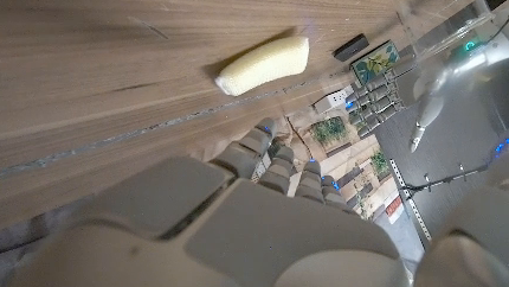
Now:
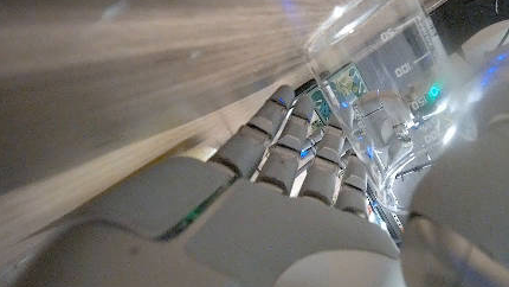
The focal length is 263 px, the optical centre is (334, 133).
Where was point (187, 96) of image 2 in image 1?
out of view
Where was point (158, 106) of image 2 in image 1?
out of view
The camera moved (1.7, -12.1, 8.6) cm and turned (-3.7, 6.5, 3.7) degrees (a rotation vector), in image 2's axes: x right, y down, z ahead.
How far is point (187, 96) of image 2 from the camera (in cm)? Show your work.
Same point in image 1: out of view, so can't triangulate
Depth ≈ 9.7 cm
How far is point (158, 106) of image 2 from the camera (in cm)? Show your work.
Same point in image 1: out of view, so can't triangulate
Depth ≈ 8.6 cm
